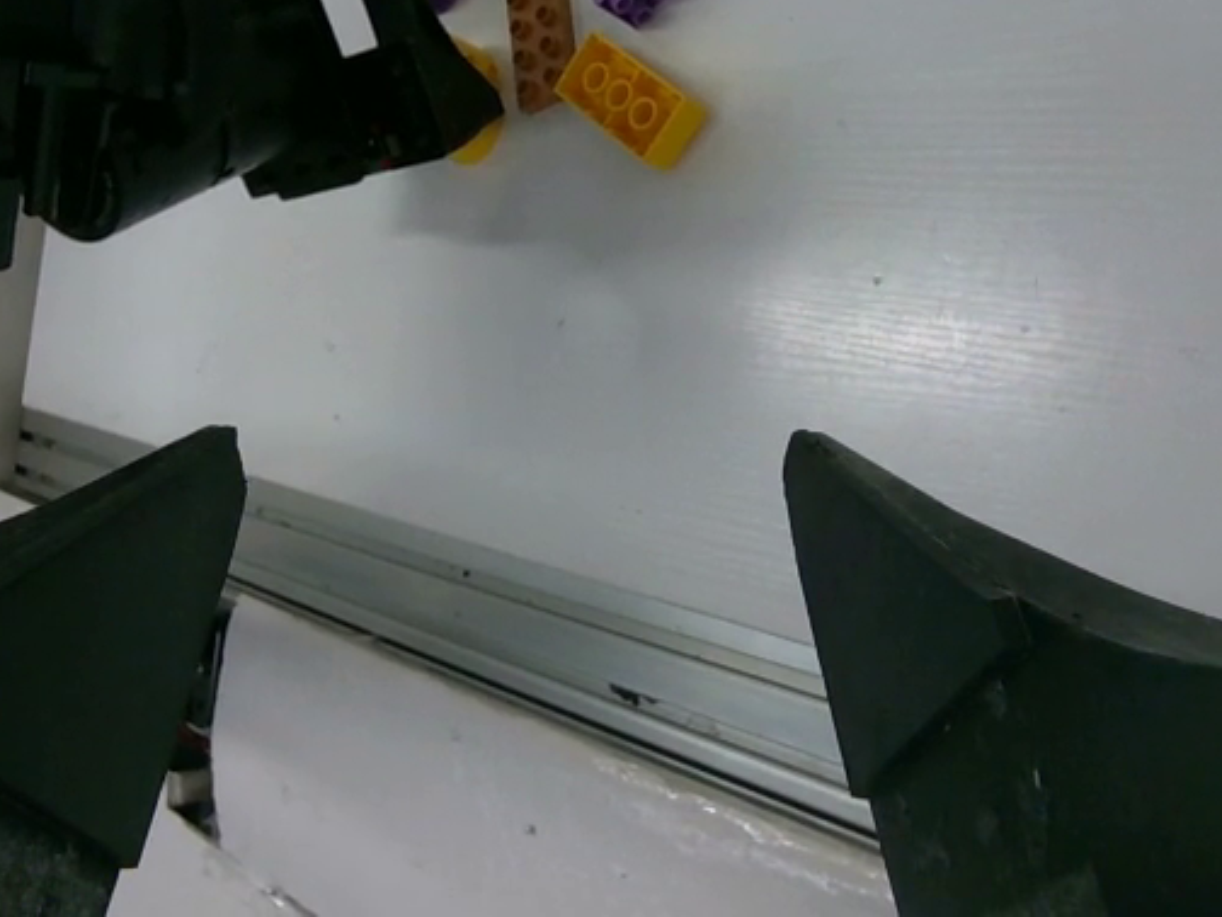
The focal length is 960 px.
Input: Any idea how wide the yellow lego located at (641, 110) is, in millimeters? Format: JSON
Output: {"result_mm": 31}
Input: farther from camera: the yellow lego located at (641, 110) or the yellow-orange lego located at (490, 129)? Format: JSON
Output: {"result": "yellow-orange lego"}
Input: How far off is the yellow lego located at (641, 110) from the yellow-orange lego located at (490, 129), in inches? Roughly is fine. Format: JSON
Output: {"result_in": 4}
